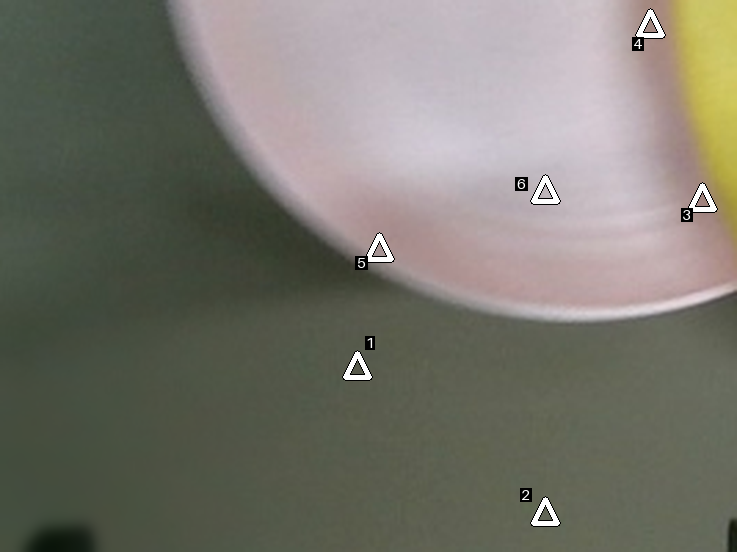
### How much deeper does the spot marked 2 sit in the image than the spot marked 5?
0.065 meters.

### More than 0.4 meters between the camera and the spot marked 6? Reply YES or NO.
NO.

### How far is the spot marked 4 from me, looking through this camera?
0.262 meters.

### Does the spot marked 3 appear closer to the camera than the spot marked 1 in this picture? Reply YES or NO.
YES.

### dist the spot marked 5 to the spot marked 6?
0.047 meters.

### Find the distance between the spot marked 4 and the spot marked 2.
0.162 meters.

